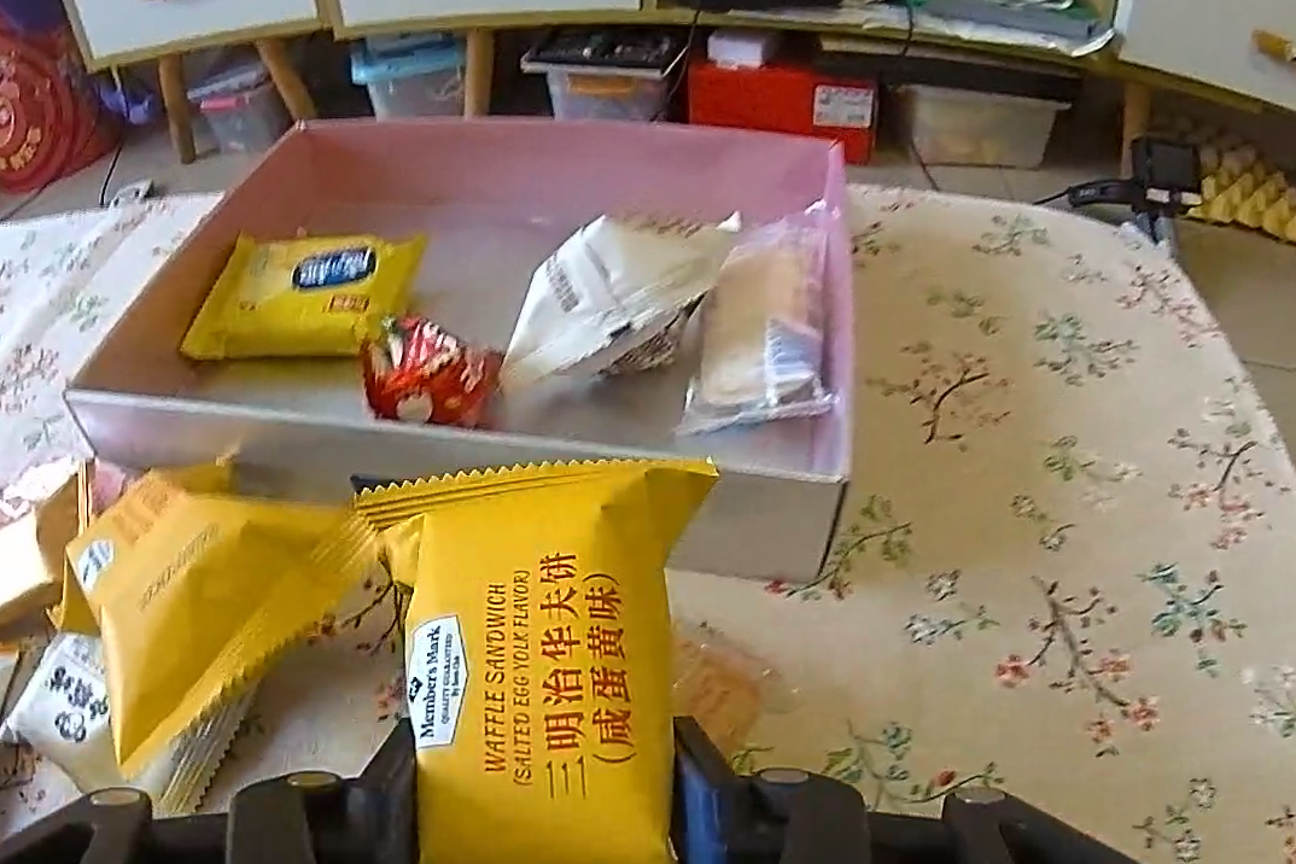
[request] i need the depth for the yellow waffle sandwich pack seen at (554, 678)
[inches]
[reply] 4.7
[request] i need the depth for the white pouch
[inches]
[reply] 10.9
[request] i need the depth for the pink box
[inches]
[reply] 8.7
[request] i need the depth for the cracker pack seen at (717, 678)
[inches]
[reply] 8.5
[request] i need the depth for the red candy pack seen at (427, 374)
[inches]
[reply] 10.6
